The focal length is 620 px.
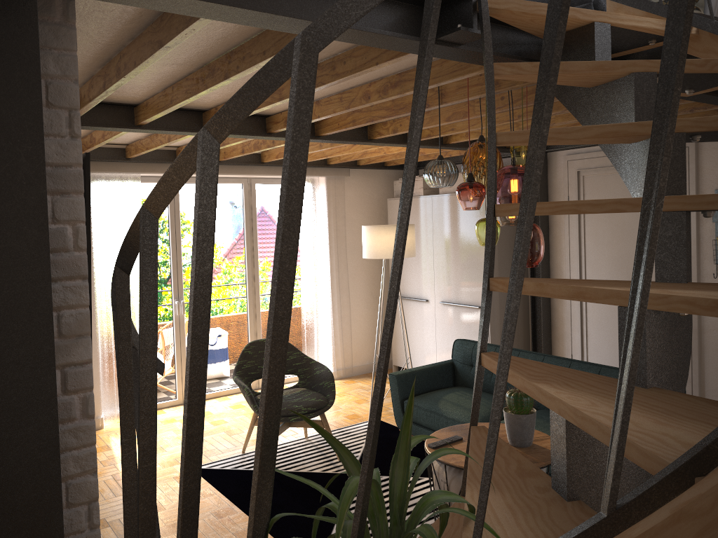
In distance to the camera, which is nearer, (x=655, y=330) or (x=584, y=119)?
(x=655, y=330)

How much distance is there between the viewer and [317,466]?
4.47 meters

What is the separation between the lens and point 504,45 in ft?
7.86

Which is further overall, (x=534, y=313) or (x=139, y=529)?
(x=534, y=313)

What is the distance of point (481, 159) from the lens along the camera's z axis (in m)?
3.25

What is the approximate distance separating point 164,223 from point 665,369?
5259 mm

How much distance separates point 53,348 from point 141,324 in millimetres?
275

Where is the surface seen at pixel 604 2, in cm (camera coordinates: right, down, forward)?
(121, -119, 307)

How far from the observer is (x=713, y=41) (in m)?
2.37

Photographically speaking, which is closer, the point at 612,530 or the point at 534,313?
the point at 612,530

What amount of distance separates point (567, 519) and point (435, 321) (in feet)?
17.0

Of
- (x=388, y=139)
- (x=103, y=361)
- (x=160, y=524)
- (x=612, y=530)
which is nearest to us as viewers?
(x=612, y=530)

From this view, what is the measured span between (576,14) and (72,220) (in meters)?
1.77

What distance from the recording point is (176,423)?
18.3ft

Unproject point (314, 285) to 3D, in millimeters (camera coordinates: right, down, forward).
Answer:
(-477, 459, 6651)

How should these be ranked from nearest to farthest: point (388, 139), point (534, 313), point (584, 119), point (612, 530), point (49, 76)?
point (612, 530) < point (49, 76) < point (584, 119) < point (388, 139) < point (534, 313)

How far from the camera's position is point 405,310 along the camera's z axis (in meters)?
6.88

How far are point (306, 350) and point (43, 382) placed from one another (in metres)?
5.30

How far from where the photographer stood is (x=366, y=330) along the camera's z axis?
23.5ft

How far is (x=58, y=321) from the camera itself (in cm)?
154

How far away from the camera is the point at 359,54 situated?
8.49 feet

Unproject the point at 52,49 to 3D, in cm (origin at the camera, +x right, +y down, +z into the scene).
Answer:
(-75, -48, 153)

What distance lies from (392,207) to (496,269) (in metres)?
1.56
